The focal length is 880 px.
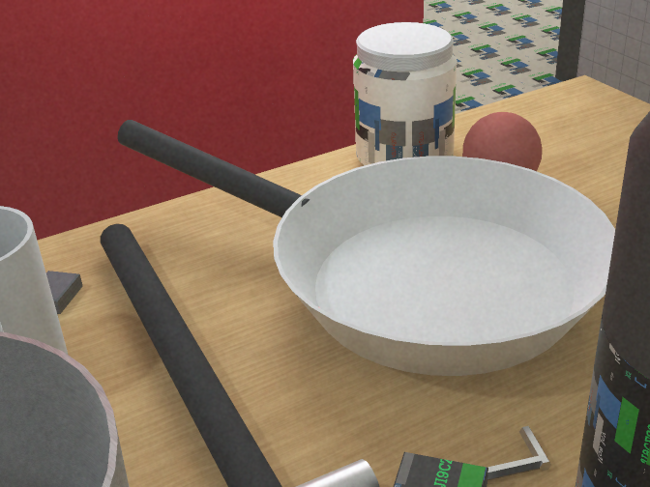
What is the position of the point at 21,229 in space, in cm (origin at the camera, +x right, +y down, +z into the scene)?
(-18.9, -0.9, 55.8)

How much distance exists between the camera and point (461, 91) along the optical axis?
267.9 centimetres

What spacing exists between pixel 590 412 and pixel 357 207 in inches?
13.86

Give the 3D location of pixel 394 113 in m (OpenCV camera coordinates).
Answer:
(0.058, -0.109, 0.738)

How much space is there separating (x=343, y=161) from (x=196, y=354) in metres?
0.309

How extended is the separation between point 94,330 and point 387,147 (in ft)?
0.963

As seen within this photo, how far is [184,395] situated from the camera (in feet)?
1.736

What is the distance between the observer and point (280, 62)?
3.741ft

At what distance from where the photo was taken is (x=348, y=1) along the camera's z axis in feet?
3.768

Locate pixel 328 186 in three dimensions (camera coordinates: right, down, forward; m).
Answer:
(0.003, -0.045, 0.684)

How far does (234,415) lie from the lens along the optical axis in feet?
1.656

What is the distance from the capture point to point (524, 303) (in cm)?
60.9

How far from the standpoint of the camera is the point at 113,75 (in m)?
1.038

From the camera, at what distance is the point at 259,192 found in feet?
2.207

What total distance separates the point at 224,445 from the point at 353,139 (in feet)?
2.695

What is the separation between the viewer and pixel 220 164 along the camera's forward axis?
2.259 ft
